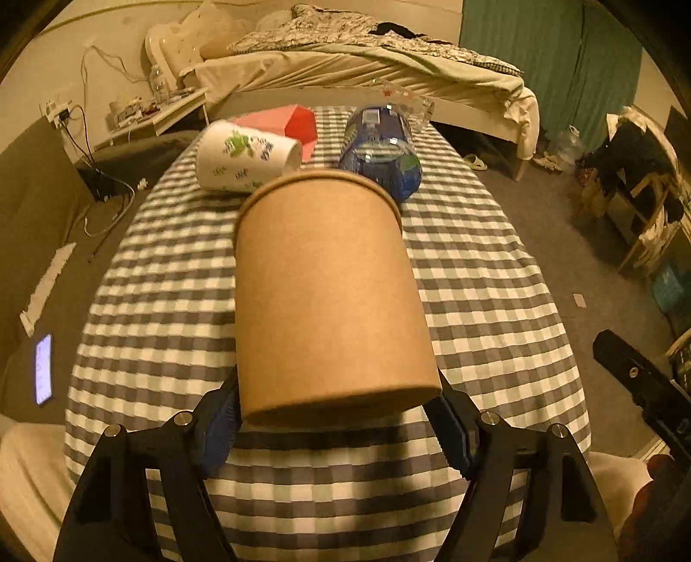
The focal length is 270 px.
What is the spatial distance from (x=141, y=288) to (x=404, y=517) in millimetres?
233

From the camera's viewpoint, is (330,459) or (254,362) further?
(330,459)

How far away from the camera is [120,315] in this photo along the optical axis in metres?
0.156

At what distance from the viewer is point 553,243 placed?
96.7cm

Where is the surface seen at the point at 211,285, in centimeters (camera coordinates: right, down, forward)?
(-8.8, -0.8, 17.4)

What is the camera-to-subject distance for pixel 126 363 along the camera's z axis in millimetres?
136

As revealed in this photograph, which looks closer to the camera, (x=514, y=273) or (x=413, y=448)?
(x=413, y=448)

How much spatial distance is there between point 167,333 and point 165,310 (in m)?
0.019

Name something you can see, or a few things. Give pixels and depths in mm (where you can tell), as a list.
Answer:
- checkered tablecloth (496, 311): 164 mm
- brown paper cup (328, 294): 74 mm
- bed (367, 65)
- clear glass (410, 103)
- pink box (290, 126): 219 mm
- white printed cup (248, 157): 186 mm

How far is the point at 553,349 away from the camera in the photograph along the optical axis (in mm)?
145

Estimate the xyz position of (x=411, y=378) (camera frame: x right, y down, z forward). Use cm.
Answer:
(2.1, 2.2, 6.8)

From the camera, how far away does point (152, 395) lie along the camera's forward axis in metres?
0.127

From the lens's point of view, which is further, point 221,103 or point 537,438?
point 221,103

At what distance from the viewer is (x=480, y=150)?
1.325 meters

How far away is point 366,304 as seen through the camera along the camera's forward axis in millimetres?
74

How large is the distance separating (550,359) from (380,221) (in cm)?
16.3

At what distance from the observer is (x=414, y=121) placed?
35.3 centimetres

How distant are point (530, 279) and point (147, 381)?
0.965 feet
